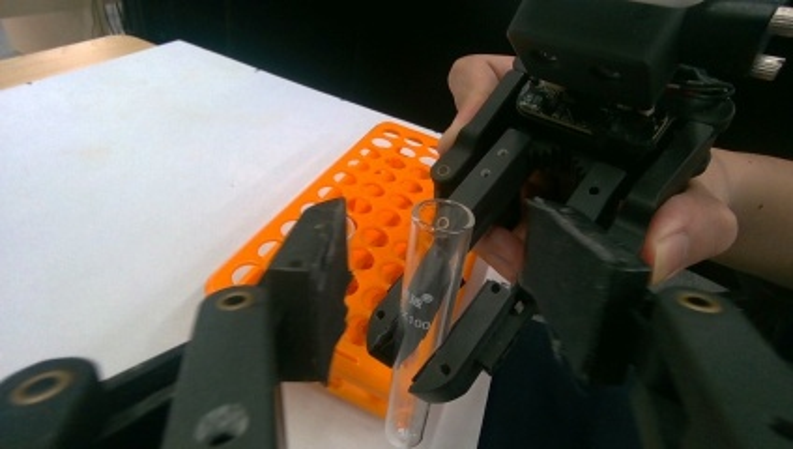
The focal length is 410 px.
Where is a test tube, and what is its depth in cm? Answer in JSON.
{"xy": [442, 219], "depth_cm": 9.8}
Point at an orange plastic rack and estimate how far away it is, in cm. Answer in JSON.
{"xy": [378, 174], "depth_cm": 32.2}
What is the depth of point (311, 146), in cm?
41.1
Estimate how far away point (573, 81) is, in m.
0.13
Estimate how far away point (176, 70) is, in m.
0.48
